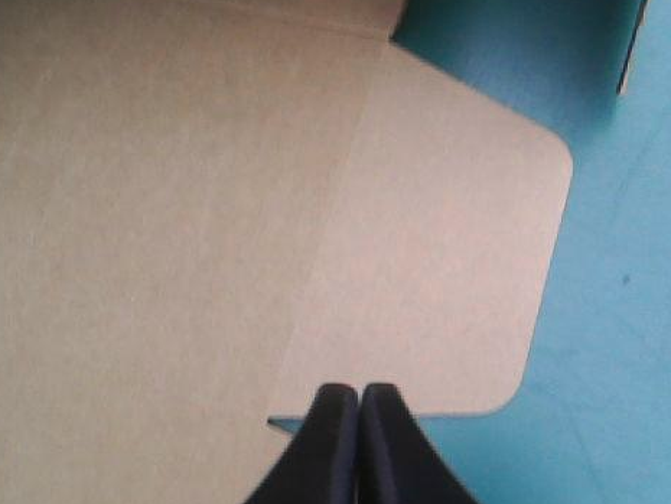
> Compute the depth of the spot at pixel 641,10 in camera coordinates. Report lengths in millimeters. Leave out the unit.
319
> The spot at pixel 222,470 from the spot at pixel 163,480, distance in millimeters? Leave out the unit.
27
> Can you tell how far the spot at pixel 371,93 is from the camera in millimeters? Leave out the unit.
339
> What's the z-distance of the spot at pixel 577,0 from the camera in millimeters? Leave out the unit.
331
